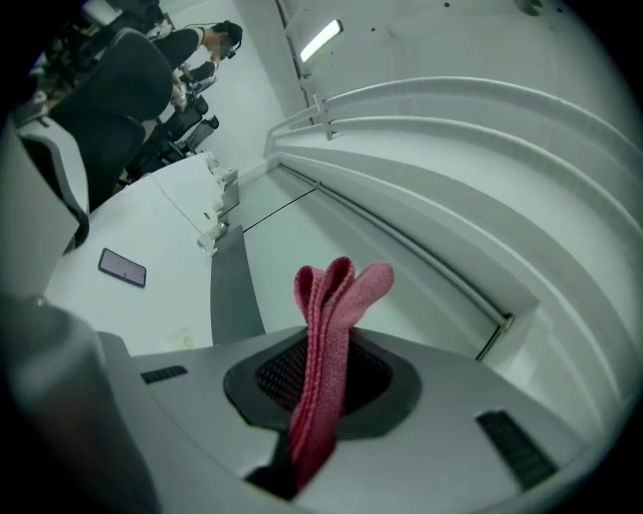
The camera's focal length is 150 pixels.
Q1. What distance separates the spot at (242, 196) from the camera? Roughly is fine.
A1. 252 centimeters

Q2. Compared to the spot at (426, 297), how much farther from the lens is the spot at (346, 123)? Roughly is fine.
A2. 41 centimeters

Q3. Compute the depth of the spot at (361, 223) in camera coordinates. Roughly is fine.
A3. 107 centimeters

Q4. The spot at (210, 140) — depth? Roughly is fine.
A4. 260 centimeters

Q5. Which of these two is further from the camera: the spot at (269, 328), the spot at (199, 203)?
A5. the spot at (199, 203)

Q6. How long would a straight line from the spot at (426, 297) to the spot at (242, 196) be? Roughly is fine.
A6. 301 centimeters

Q7. How far from the spot at (346, 123) is the spot at (269, 328)? Roughly is fine.
A7. 156 centimeters

Q8. How much distance lies between the spot at (210, 140) and the spot at (199, 203), point to point? Roughly is fine.
A8. 314 centimeters

